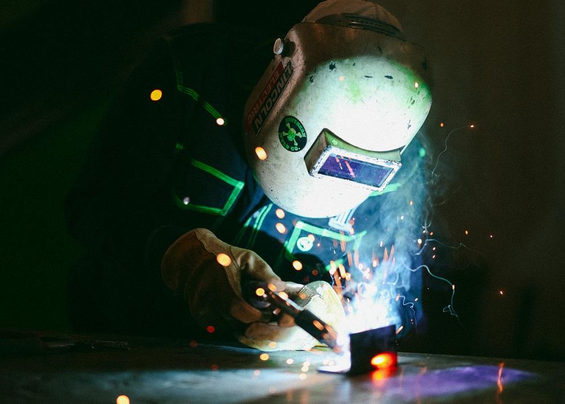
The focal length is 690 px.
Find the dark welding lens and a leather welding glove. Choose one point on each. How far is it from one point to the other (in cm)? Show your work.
Dark welding lens: at (356, 170), depth ≈ 93.1 cm
Leather welding glove: at (217, 280), depth ≈ 93.2 cm
Gap across the image ≈ 23.9 cm
Depth gap = 93.2 - 93.1 = 0.1 cm
Distance = sqrt(gap across the image^2 + depth gap^2) = sqrt(23.9^2 + 0.1^2) = 23.9 cm
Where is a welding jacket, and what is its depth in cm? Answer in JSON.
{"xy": [194, 189], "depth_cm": 108.8}
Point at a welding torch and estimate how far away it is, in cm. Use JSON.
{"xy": [290, 308], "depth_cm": 87.1}
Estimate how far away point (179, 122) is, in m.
1.084
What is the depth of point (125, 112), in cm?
107.7
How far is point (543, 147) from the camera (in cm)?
102.2
